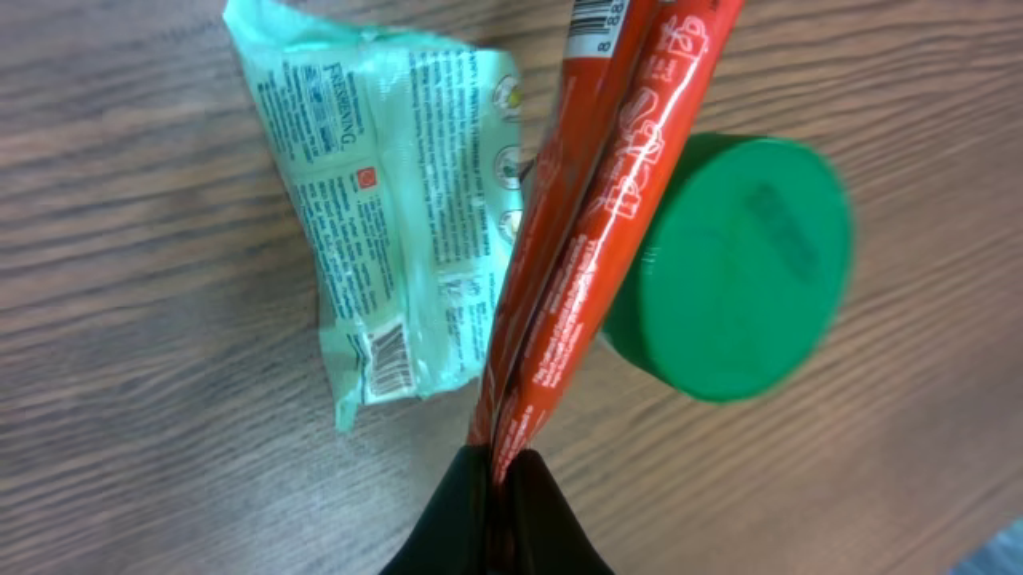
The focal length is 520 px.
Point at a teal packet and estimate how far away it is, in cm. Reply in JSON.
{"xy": [389, 103], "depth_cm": 13.4}
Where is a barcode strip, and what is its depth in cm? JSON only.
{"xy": [392, 369], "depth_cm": 16.8}
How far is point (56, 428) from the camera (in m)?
0.151
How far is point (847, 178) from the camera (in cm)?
24.8
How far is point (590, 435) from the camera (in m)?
0.227
